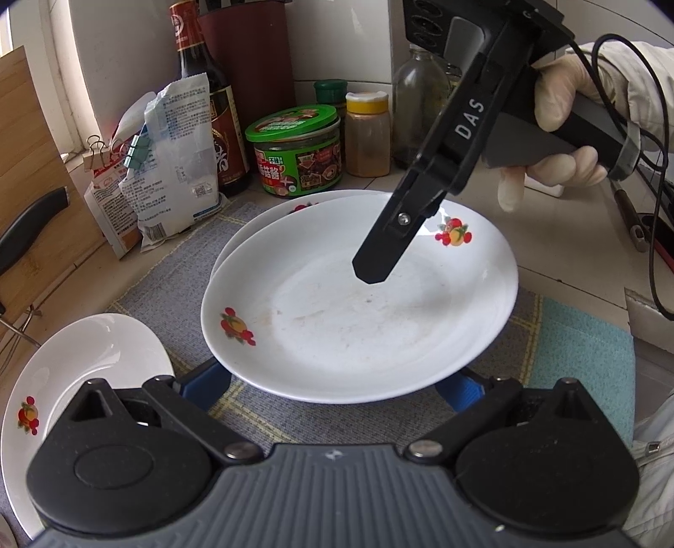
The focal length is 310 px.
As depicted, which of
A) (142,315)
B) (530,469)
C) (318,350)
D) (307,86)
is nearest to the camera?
(530,469)

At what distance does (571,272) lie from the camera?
22.1 cm

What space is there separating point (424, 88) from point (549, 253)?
213mm

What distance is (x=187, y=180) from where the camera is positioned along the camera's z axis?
27.8 centimetres

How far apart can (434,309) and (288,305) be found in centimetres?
8.2

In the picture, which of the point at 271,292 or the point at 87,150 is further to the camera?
the point at 87,150

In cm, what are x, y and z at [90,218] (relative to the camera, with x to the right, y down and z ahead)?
(-22.1, -6.0, 21.9)

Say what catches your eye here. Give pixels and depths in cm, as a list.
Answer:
- green-lidded sauce jar (295,150): 28.7 cm

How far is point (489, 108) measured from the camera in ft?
0.31

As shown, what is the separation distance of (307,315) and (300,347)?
24 millimetres

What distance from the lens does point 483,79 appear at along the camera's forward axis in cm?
9.4

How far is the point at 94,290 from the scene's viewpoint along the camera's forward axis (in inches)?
10.10

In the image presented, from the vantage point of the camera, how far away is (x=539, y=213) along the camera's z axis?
0.938 feet

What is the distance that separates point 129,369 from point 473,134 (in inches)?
9.19

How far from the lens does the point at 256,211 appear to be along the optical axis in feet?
1.03

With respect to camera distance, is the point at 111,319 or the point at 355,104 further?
the point at 355,104

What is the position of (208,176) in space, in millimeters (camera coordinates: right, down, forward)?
(-126, -109, 288)

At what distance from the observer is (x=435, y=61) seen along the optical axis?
0.27 metres
